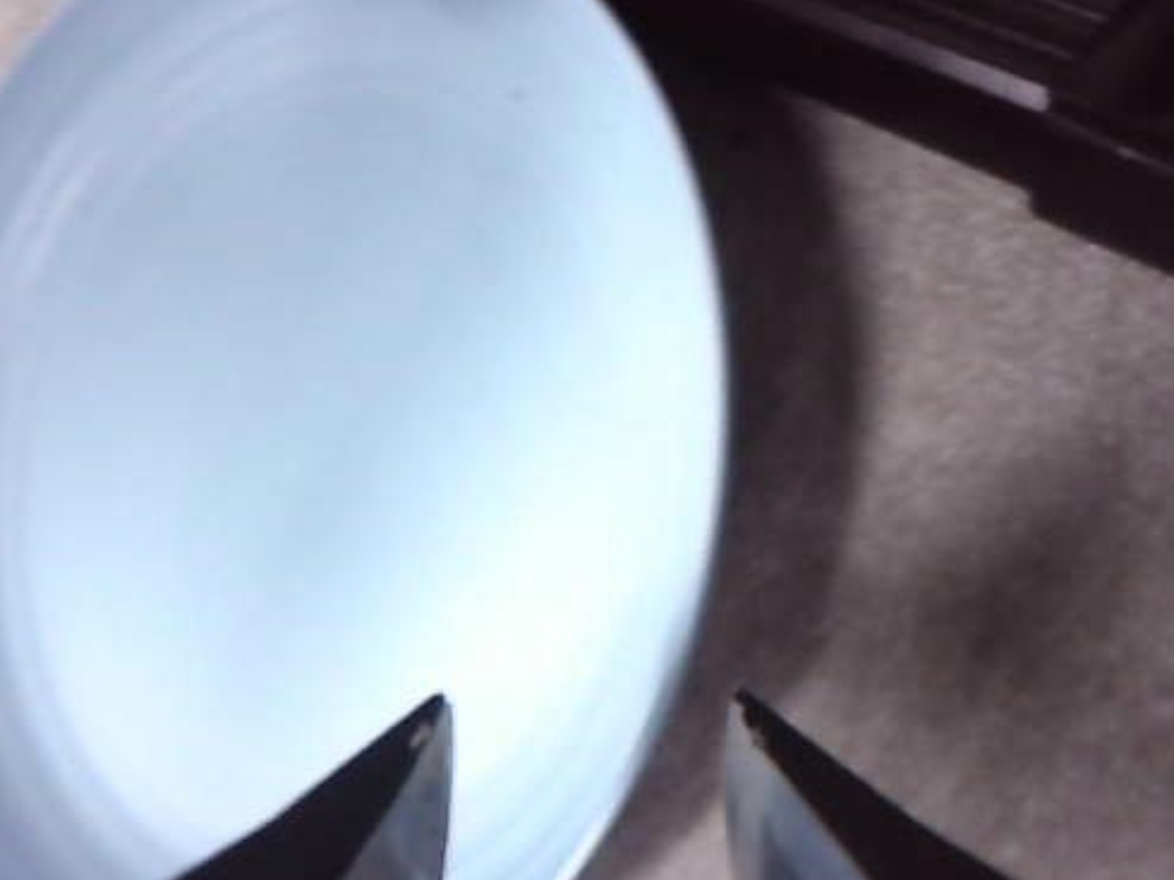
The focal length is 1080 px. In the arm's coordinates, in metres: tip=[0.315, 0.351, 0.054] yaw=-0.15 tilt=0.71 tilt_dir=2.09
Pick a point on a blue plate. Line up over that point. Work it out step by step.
Blue plate: at (288, 420)
Spot straight below the gripper: (651, 718)
Offset right in the picture ≈ -0.082 m
Offset up in the picture ≈ 0.053 m
Picture right, in the arm's axes = (cos(yaw), sin(yaw)) = (cos(-0.15), sin(-0.15)) = (0.989, -0.149)
Picture up, in the arm's axes = (-sin(yaw), cos(yaw)) = (0.149, 0.989)
Move = offset right × picture right + offset up × picture up = -0.082 × (0.989, -0.149) + 0.053 × (0.149, 0.989) = (-0.073, 0.065) m
New position = tip + move = (0.315, 0.351) + (-0.073, 0.065) = (0.242, 0.416) m
Length of the move = √((-0.073)² + 0.065²) = 0.098 m
Lined up before moving (within 0.02 m)? 0.098 ≥ 0.02, so no
